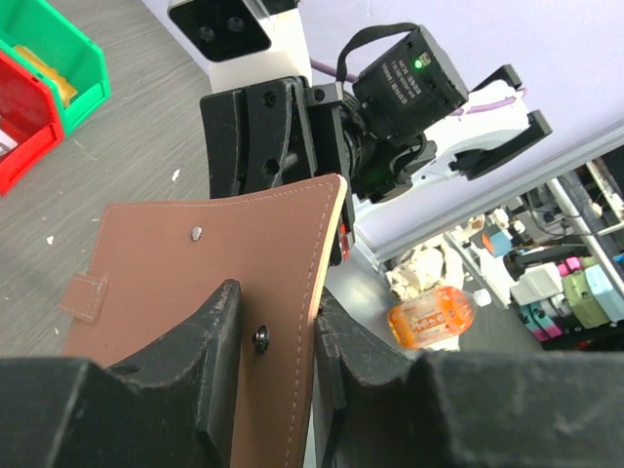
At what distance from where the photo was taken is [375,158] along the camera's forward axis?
318 millimetres

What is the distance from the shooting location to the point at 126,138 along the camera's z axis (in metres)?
0.607

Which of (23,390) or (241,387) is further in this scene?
(241,387)

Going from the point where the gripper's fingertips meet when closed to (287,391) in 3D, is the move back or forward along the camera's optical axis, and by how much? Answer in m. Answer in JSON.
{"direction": "back", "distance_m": 0.028}

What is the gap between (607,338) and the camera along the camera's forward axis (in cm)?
452.8

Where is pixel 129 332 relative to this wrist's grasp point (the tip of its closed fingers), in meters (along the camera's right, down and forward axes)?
(-0.065, 0.024, 0.027)

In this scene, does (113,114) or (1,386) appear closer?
(1,386)

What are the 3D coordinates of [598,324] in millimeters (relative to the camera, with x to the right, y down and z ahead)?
(2944, 932, 4546)

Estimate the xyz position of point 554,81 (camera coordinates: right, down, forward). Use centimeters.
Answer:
(40.8, -25.8, 74.2)

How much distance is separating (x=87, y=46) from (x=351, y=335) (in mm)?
594

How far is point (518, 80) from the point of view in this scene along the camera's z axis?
0.479 m

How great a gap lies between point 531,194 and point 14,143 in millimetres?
1002

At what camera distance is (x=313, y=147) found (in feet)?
0.706

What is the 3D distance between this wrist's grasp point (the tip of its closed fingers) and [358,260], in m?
0.810

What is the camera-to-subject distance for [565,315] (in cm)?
456.5

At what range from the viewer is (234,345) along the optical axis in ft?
0.369

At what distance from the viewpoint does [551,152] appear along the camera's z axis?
811 mm

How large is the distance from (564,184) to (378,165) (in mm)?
794

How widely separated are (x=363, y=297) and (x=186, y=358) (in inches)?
33.05

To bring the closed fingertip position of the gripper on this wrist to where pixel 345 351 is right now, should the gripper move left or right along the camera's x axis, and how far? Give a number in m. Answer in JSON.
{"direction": "right", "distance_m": 0.021}

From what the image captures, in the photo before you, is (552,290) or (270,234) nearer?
(270,234)

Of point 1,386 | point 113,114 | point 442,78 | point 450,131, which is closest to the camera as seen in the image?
point 1,386

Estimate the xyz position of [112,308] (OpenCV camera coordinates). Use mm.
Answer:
(-92, 34, 188)

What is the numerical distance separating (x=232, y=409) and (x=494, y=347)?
13.402 feet

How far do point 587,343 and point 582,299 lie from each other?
51.5 cm

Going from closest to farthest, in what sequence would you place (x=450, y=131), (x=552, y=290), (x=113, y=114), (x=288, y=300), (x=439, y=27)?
(x=288, y=300) < (x=450, y=131) < (x=113, y=114) < (x=439, y=27) < (x=552, y=290)

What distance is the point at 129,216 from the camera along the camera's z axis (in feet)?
0.661
